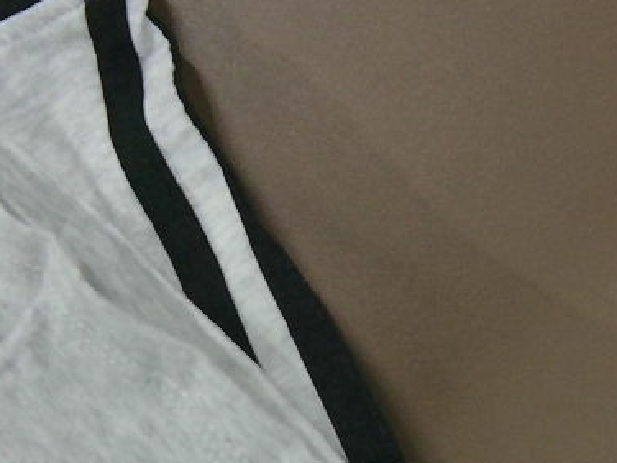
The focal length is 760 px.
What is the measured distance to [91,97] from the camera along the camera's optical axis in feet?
0.704

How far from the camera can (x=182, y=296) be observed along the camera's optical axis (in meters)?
0.201

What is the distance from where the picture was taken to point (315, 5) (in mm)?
206

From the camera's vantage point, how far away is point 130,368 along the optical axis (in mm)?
200

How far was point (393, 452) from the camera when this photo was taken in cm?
19.0

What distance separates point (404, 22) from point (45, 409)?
142 millimetres

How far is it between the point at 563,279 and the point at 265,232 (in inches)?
3.06

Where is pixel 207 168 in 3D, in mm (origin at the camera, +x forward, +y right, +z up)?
(207, -27, 17)

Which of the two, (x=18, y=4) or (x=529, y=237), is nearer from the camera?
(x=529, y=237)

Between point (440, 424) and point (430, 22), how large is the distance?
10.4cm

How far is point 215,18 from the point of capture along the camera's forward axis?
0.687 feet

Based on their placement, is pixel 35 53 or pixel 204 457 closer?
pixel 204 457

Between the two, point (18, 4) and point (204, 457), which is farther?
point (18, 4)

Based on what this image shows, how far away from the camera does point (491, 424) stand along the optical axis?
0.190m

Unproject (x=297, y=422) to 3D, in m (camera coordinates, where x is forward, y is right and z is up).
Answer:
(0.191, -0.003, -0.049)

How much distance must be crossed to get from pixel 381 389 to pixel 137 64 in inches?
4.38

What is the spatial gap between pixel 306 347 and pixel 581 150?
8.7 centimetres

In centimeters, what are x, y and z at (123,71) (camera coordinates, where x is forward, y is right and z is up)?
(21.4, -5.1, 4.4)

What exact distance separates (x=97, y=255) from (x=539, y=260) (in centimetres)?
11.6

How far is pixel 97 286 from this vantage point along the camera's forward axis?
0.204 metres

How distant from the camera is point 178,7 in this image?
21.1cm
